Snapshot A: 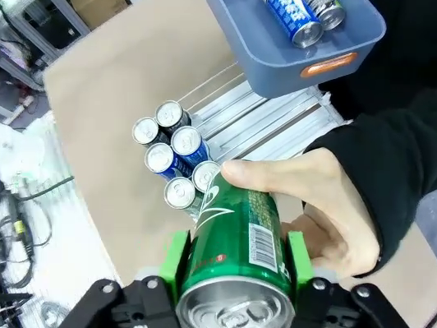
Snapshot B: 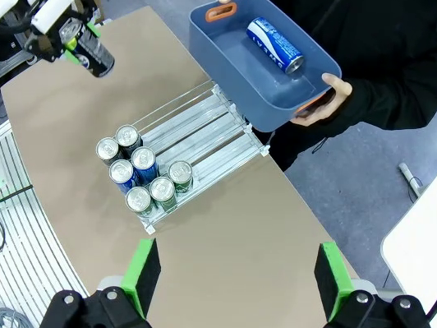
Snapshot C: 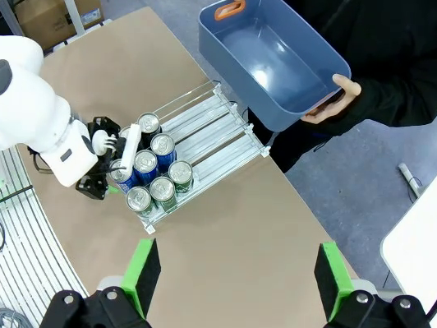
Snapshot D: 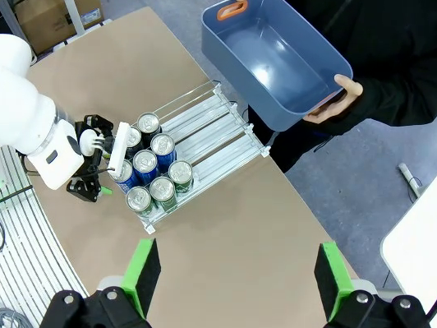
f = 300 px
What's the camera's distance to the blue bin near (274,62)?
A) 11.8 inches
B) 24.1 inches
B
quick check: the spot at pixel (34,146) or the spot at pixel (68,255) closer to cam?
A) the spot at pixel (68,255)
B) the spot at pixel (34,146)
B
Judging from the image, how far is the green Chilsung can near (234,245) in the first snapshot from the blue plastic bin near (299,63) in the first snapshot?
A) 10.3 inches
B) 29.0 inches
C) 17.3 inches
A
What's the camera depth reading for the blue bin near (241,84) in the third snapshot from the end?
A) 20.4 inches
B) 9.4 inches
A
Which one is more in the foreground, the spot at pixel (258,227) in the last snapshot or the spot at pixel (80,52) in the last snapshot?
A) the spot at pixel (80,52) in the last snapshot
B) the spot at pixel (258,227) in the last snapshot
B
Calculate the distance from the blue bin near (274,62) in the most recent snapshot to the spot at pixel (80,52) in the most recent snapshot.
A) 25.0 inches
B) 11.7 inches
A
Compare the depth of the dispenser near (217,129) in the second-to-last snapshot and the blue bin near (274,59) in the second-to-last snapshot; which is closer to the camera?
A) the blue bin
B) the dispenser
A
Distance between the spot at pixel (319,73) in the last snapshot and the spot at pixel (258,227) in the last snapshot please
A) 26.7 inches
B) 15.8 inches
B
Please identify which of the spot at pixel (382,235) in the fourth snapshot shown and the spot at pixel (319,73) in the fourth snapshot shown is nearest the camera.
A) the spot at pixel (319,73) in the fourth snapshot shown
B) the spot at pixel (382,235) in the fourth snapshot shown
A
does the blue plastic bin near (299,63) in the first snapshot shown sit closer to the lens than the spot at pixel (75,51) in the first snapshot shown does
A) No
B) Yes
B
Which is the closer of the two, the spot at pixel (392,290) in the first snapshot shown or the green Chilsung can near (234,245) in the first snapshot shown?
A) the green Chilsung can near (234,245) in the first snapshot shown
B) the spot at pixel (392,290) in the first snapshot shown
A
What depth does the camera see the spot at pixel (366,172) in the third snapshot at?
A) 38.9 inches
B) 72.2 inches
B
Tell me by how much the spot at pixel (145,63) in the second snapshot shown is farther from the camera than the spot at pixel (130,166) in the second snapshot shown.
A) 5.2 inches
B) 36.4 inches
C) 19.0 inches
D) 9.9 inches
D
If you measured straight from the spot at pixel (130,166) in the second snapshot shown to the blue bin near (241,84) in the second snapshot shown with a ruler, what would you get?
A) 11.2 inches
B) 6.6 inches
A
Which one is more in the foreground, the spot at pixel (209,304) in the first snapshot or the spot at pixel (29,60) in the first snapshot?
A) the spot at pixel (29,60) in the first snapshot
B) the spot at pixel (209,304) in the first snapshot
B
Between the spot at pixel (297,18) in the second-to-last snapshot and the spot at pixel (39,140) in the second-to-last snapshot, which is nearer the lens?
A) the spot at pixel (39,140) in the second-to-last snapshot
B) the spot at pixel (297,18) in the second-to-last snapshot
A
